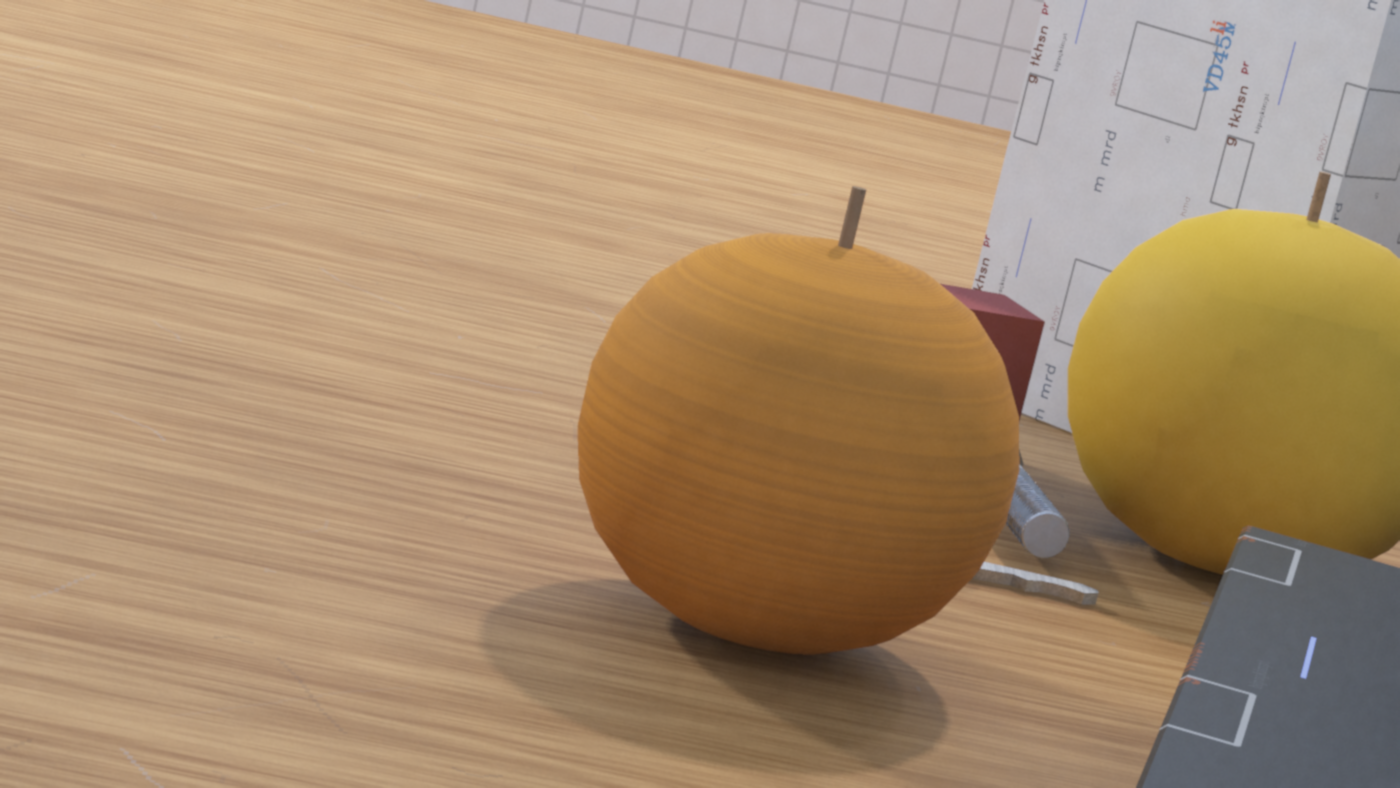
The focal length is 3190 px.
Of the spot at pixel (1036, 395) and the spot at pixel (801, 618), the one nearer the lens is the spot at pixel (801, 618).
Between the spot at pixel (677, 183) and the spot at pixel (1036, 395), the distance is 25.9 centimetres.
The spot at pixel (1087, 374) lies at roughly 65.1 centimetres from the camera.
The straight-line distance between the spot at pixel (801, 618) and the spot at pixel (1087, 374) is 15.6 centimetres.
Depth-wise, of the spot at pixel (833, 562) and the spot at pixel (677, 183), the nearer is the spot at pixel (833, 562).
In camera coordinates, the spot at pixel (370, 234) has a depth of 81.3 centimetres.
